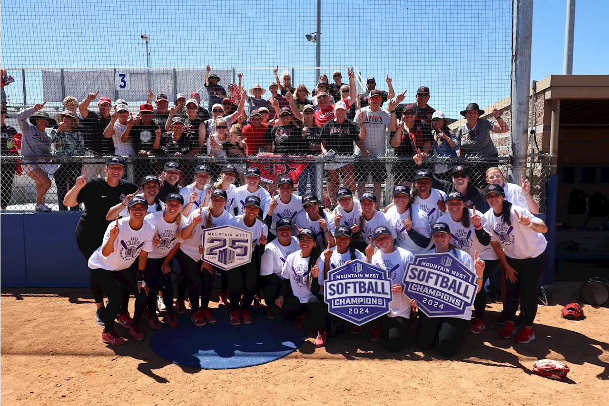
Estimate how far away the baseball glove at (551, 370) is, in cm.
402.3
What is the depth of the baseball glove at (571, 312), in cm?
547.7
